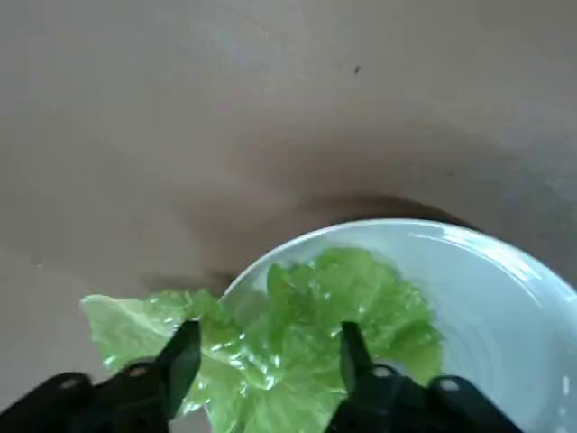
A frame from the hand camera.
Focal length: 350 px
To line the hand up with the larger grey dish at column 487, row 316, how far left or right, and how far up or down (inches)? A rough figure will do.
4 right / 0 up
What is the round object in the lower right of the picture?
A white plate
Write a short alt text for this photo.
Black gripper fingers reach toward a green lettuce leaf hanging over the edge of a white plate.
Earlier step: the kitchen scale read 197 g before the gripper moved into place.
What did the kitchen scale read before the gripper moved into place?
The kitchen scale read 197 g.
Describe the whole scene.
A shiny white plate sits on a plain brownish surface, with a leafy piece of green lettuce lying partly on it and partly over its left edge. Two black gripper fingers come in from the bottom of the view, in front of the lettuce. The rest of the surface is mostly bare, with a few tiny dark specks and soft shadows.
